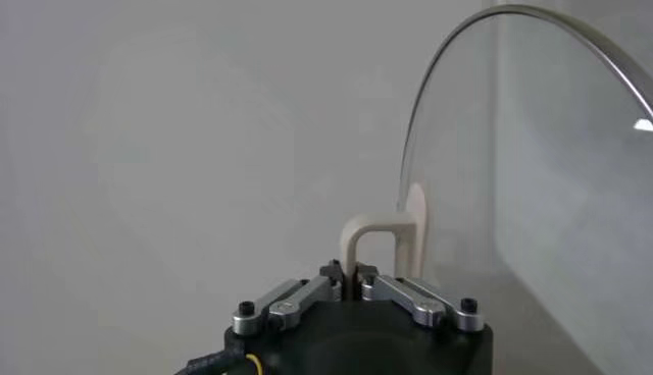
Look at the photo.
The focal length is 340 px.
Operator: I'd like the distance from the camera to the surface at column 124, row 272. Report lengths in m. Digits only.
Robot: 0.655
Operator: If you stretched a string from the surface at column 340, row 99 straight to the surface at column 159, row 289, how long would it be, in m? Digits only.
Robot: 0.505
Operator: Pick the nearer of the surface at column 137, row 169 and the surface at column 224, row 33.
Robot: surface at column 224, row 33
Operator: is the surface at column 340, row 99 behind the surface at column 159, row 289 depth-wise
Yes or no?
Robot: no
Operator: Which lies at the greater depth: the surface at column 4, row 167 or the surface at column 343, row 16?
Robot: surface at column 4, row 167
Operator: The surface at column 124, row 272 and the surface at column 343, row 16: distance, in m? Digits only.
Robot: 0.612
